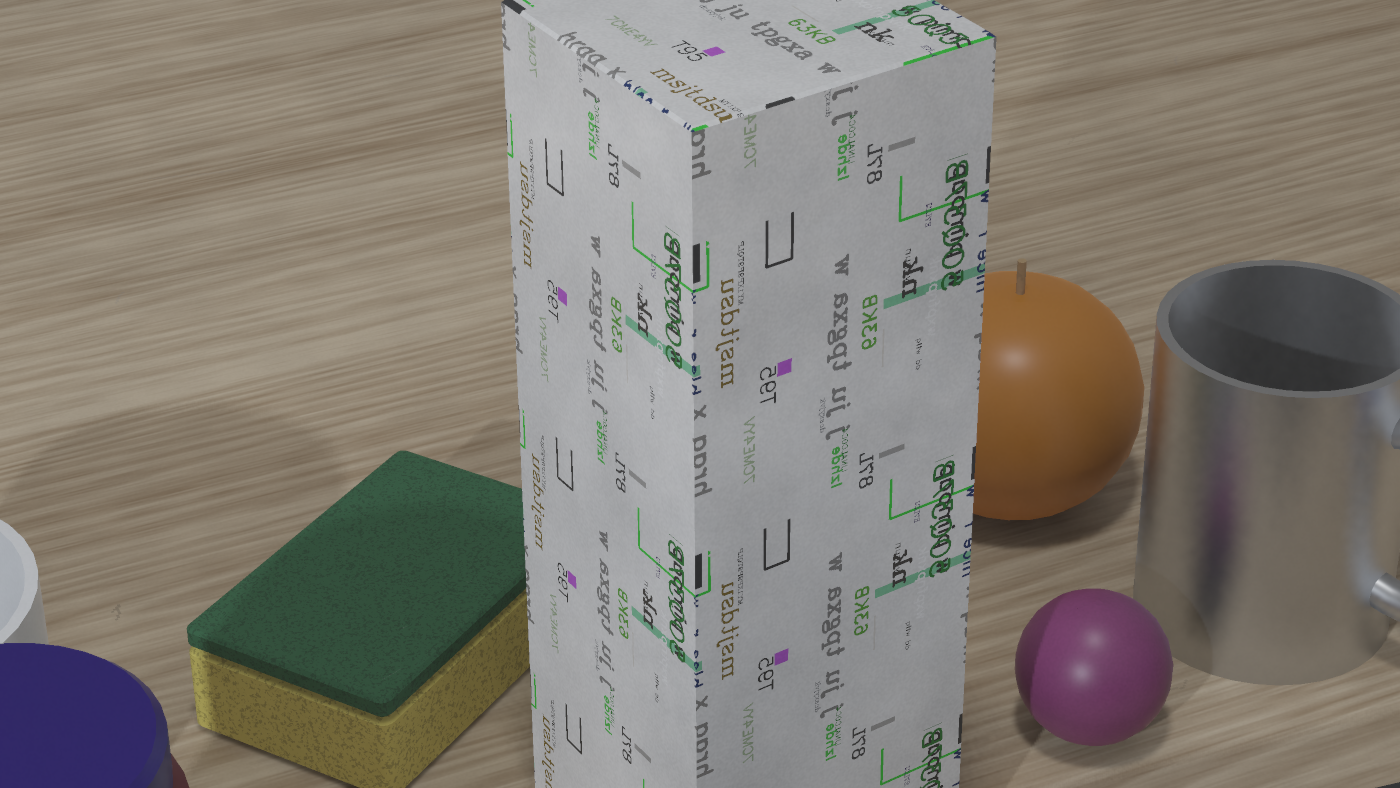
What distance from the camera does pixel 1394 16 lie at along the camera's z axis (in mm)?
1156

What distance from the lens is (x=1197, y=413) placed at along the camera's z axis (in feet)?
2.56

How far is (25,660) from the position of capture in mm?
619

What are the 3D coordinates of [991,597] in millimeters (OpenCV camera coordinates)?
(79, 55, 846)

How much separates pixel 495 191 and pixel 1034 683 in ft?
1.11

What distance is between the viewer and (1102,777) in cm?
78.1

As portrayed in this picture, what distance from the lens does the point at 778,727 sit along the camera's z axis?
0.69 meters

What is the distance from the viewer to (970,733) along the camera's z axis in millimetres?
796

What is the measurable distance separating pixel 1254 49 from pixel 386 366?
0.37 meters

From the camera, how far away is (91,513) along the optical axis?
2.897 feet

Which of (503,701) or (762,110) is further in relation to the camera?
(503,701)

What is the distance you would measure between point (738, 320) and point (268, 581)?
0.22m

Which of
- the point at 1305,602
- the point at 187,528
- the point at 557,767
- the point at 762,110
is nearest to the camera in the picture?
the point at 762,110

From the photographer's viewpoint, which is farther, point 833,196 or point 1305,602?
point 1305,602

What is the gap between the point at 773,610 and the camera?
675 millimetres

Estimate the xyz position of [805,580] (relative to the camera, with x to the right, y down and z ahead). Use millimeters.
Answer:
(23, 41, 676)

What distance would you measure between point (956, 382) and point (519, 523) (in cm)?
18.2
